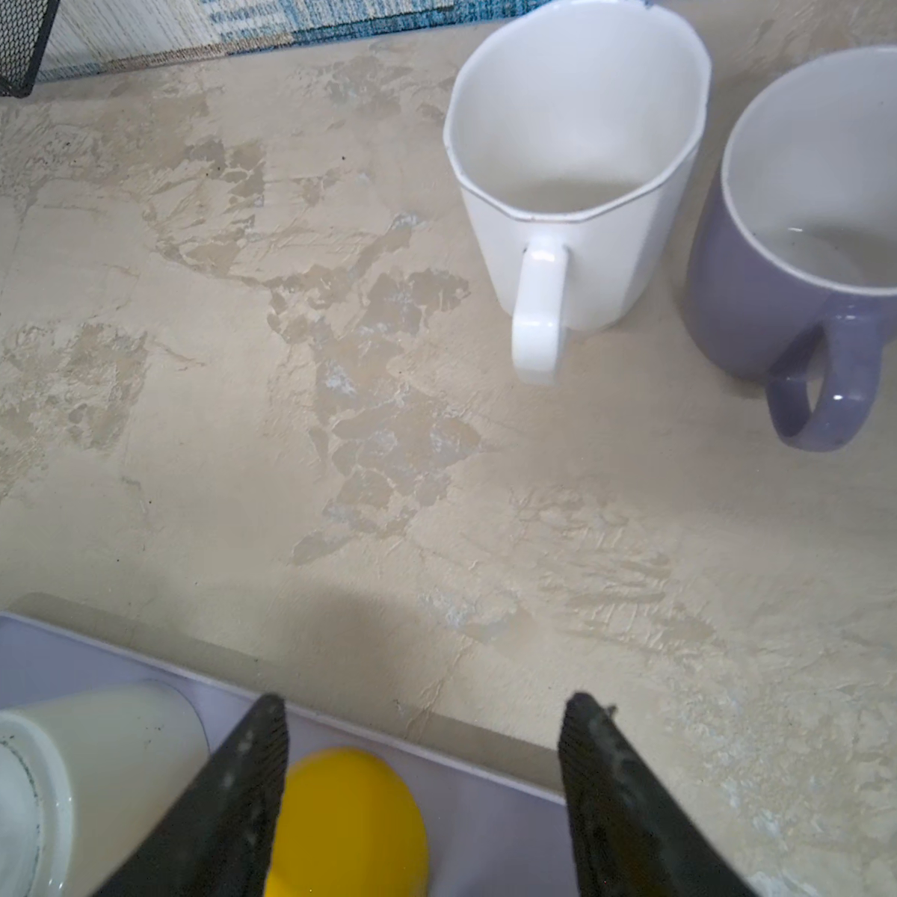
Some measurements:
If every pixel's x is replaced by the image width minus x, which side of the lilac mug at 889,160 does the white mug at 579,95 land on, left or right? Right
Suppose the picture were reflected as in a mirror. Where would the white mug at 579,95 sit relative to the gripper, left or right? Left
